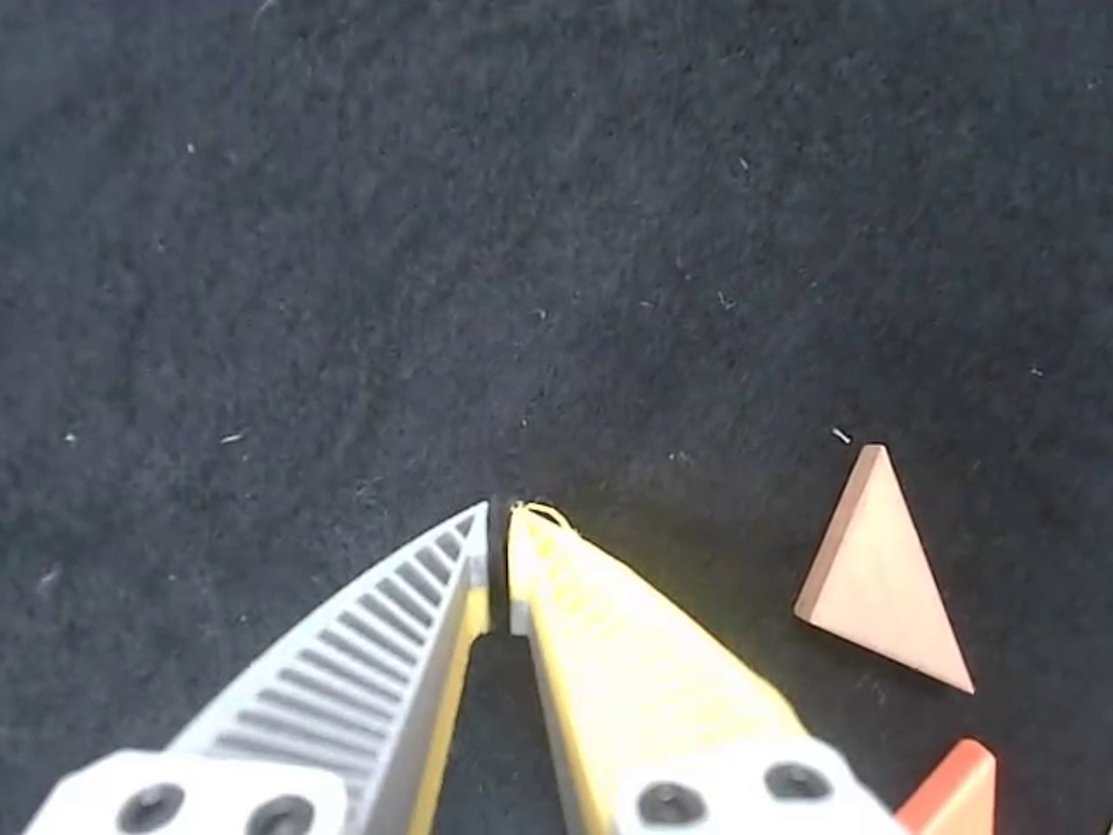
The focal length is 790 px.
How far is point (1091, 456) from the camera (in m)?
0.15
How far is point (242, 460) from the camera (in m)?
0.14
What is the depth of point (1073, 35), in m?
0.16
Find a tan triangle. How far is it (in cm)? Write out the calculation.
Location: (872, 592)
Endpoints: (795, 613), (928, 565)
Apparent size = √((928 - 795)² + (613 - 565)²) = 141 px
Actual size ≈ 2.6 cm
Depth = focal length · actual size / apparent size = 790 · 2.6 / 141 = 14.6 cm
